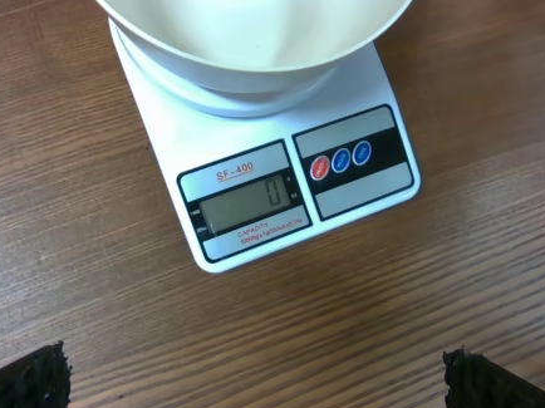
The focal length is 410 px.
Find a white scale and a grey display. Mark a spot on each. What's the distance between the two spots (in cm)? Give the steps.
White scale: pixel (279, 175), depth ≈ 24.4 cm
Grey display: pixel (242, 205), depth ≈ 24.1 cm
Gap across the image ≈ 2.8 cm
Depth gap = 24.4 - 24.1 = 0.3 cm
Total distance = √(gap across the image² + depth gap²) = √(2.8² + 0.3²) = 2.8 cm
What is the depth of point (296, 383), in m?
0.257
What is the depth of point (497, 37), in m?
0.295
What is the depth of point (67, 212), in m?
0.245
